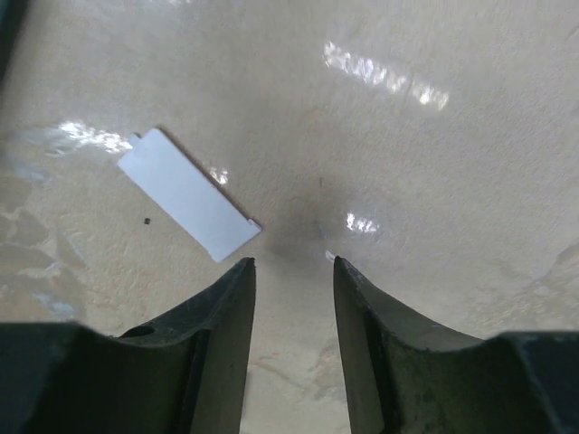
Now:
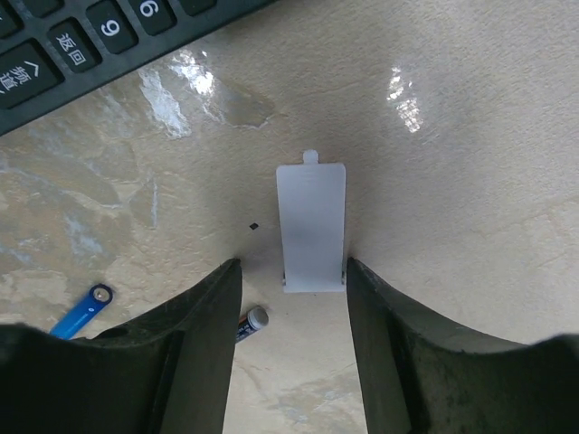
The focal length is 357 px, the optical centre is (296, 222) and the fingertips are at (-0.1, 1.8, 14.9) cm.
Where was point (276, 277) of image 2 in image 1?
[200, 254]
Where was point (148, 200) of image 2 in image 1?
[68, 246]
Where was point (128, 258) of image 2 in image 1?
[92, 304]
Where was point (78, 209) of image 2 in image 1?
[34, 283]
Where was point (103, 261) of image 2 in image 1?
[80, 317]
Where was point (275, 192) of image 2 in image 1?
[136, 183]
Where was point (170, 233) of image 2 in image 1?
[101, 264]
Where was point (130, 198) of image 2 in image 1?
[57, 252]
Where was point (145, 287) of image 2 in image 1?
[122, 323]
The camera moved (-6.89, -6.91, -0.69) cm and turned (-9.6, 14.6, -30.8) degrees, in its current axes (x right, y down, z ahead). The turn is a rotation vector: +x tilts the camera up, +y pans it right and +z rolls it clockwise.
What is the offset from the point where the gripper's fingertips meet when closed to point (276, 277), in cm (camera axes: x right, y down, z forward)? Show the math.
Same point in image 1: (200, 254)
Lens distortion: small
Corrected for the turn = (200, 254) rotated by (9.6, -14.6, 30.8) degrees = (109, 110)
Disparity in x = 109 - 276 = -167 px
Pixels from centre = 109 - 296 = -187 px
Depth = (focal length * move right - pixels from centre * move ahead) / disparity = (357 * (-6.89) - (-187) * (-0.69)) / (-167) = (-2459.73 - 129.03) / (-167) = -2588.76 / (-167) = 15.5 cm
Right of the camera = (x - centre x) * depth / focal length = (276 - 296) * 15.5 / 357 = -0.9 cm
Down from the camera = (y - centre y) * depth / focal length = (277 - 222) * 15.5 / 357 = 2.4 cm
From the fingertips = (right, down, depth) - fingertips = (-0.9, 2.4, 15.5) - (-0.1, 1.8, 14.9) = (-0.8, 0.6, 0.6) cm
Between the fingers? yes
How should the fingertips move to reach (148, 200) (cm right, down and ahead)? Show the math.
Same point in image 1: (68, 246)
Lens distortion: small
Corrected for the turn = (68, 246) rotated by (9.6, -14.6, 30.8) degrees = (-51, 5)
Disparity in x = -51 - 148 = -199 px
Pixels from centre = -51 - 296 = -347 px
Depth = (focal length * move right - pixels from centre * move ahead) / disparity = (357 * (-6.89) - (-347) * (-0.69)) / (-199) = (-2459.73 - 239.43) / (-199) = -2699.16 / (-199) = 13.6 cm
Right of the camera = (x - centre x) * depth / focal length = (148 - 296) * 13.6 / 357 = -5.6 cm
Down from the camera = (y - centre y) * depth / focal length = (200 - 222) * 13.6 / 357 = -0.8 cm
From the fingertips = (right, down, depth) - fingertips = (-5.6, -0.8, 13.6) - (-0.1, 1.8, 14.9) = (-5.5, -2.6, -1.3) cm
Between the fingers? no
